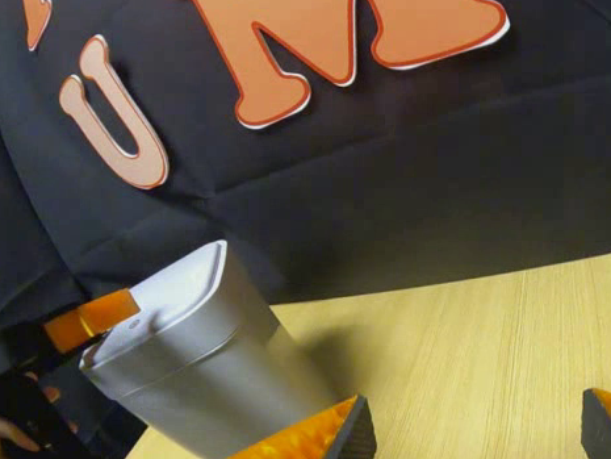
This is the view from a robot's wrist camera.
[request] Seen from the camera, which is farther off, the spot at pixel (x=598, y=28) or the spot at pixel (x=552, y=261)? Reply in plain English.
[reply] Of the pair the spot at pixel (x=598, y=28) and the spot at pixel (x=552, y=261), the one farther out is the spot at pixel (x=552, y=261).
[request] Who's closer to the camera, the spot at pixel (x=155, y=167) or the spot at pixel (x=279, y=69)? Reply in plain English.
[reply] Looking at the spot at pixel (x=155, y=167) and the spot at pixel (x=279, y=69), what sits nearer the lens is the spot at pixel (x=279, y=69).
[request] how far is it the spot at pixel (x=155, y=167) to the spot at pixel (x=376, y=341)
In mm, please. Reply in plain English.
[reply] Taking depth into account, the spot at pixel (x=155, y=167) and the spot at pixel (x=376, y=341) are 496 millimetres apart.
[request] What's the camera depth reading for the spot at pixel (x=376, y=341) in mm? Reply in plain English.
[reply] From where the picture was taken, the spot at pixel (x=376, y=341) is about 660 millimetres away.
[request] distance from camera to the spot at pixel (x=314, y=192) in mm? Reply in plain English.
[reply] From the lens, the spot at pixel (x=314, y=192) is about 614 millimetres away.
